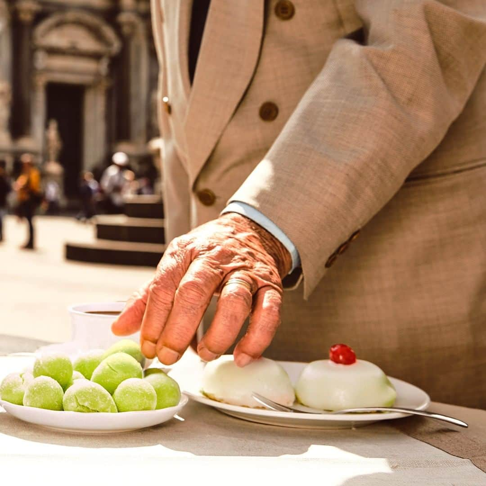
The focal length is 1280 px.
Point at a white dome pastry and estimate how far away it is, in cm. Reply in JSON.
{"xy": [344, 383], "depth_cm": 107.4}
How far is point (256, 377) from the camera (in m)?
1.068
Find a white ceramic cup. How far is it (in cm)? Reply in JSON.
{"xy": [96, 325], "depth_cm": 115.3}
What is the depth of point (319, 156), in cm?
118.5
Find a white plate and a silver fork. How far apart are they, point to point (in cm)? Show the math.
White plate: at (303, 419), depth ≈ 102.7 cm
Silver fork: at (352, 411), depth ≈ 105.1 cm
Difference across the image ≈ 4.2 cm
Depth difference = 105.1 − 102.7 = 2.4 cm
Distance = √(difference across the image² + depth difference²) = √(4.2² + 2.4²) = 4.8 cm
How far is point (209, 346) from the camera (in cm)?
103.4
